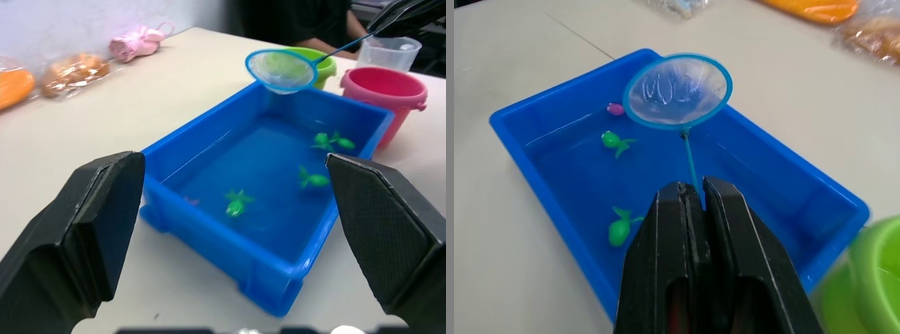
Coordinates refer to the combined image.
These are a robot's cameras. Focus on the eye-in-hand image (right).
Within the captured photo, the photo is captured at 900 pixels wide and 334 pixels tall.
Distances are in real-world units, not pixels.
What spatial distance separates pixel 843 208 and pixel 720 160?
0.121 metres

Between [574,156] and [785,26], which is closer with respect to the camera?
[574,156]

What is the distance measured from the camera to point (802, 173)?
22.6cm

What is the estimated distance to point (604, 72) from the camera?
1.015 feet

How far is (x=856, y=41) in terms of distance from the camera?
0.462 meters

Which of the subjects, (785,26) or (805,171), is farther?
(785,26)

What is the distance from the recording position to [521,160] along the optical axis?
239 millimetres

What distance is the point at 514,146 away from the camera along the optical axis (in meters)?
0.248

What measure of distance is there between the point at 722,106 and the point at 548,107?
0.201m

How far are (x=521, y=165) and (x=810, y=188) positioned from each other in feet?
0.812

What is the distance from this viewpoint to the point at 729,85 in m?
0.187

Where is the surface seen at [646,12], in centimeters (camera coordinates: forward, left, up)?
(54.4, 6.3, 30.5)

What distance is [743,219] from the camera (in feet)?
0.219

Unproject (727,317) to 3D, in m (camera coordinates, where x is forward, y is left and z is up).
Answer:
(0.061, -0.011, -0.034)

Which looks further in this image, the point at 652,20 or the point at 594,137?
the point at 652,20

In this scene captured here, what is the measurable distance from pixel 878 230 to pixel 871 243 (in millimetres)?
13

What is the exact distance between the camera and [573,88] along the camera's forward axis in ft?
0.981
